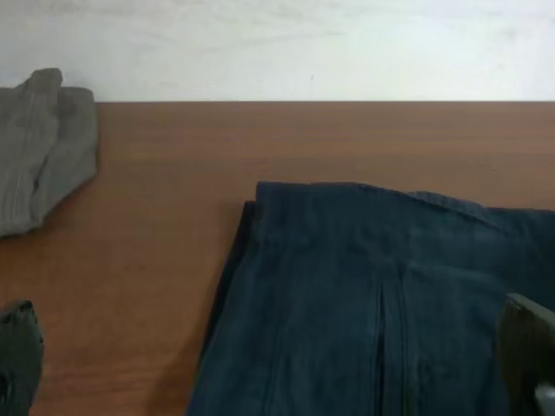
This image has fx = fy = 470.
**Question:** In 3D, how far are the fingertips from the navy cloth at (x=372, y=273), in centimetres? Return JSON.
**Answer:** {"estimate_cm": 27.5}

